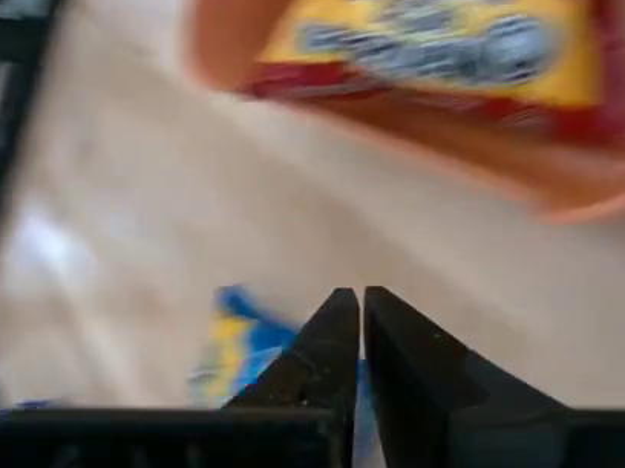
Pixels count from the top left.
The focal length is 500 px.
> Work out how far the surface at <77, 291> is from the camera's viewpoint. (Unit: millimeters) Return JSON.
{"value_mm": 440}
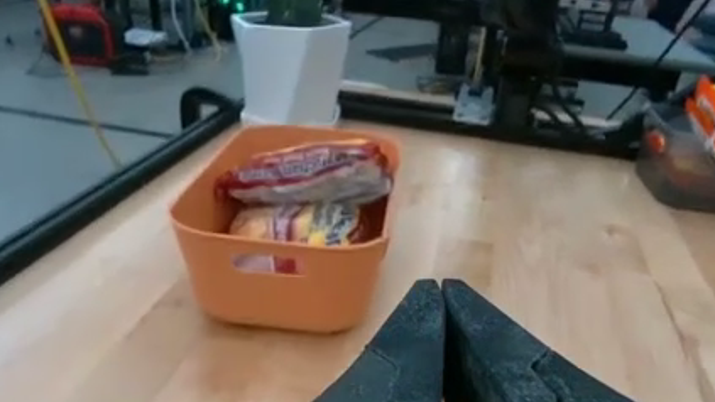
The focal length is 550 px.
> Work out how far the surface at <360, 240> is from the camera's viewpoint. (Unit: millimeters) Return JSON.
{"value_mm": 430}
